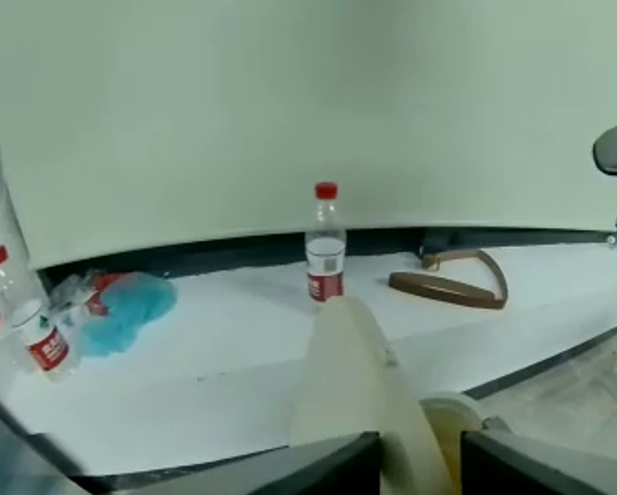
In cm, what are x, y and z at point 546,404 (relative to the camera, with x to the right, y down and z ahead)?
(70.4, 47.7, 53.5)

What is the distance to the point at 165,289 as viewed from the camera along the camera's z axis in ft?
1.906

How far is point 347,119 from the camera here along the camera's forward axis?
1.548 feet

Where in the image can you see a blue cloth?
(121, 304)

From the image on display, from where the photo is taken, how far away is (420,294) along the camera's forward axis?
1.715ft

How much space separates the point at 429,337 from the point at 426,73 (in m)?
0.478

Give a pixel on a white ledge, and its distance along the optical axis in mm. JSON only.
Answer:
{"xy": [229, 371], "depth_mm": 405}

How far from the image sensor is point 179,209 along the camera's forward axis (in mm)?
510

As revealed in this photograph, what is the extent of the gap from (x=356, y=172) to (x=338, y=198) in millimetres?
58

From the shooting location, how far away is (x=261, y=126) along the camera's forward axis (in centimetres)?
46.7

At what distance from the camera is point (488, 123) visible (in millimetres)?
478

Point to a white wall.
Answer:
[373, 24]

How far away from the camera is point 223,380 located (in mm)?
408

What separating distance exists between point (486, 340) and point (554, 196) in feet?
1.546

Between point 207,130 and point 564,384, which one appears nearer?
point 207,130

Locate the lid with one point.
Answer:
(358, 406)

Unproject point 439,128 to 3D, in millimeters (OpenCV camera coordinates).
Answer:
(232, -239, 482)

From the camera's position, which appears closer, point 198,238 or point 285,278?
point 198,238

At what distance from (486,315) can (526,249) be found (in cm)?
44.5

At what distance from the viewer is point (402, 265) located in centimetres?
63.7
